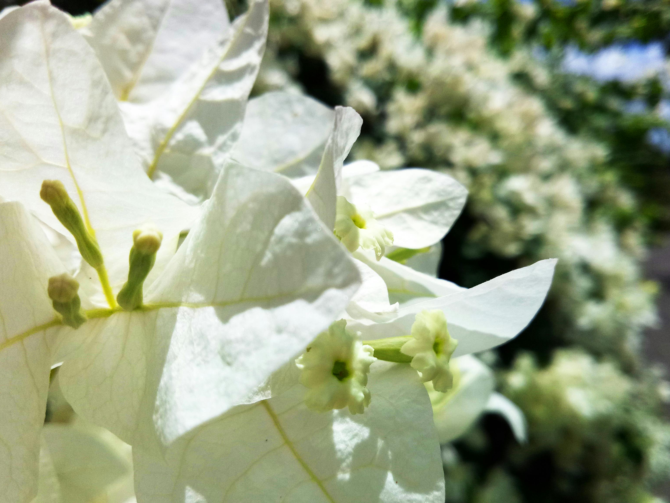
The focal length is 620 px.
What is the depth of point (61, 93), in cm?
7.6
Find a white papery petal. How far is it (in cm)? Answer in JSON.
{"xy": [217, 319], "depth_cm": 6.8}
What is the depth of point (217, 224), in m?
0.07
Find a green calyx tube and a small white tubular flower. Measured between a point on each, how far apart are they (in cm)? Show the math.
Green calyx tube: pixel (71, 220), depth: about 7.4 cm
Small white tubular flower: pixel (337, 371), depth: about 7.4 cm
Offset in the image plane: about 3.6 cm
Depth offset = 7.4 - 7.4 = 0.0 cm
Total distance = sqrt(offset in the image plane^2 + depth offset^2) = sqrt(3.6^2 + 0.0^2) = 3.6 cm
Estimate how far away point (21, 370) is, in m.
0.08
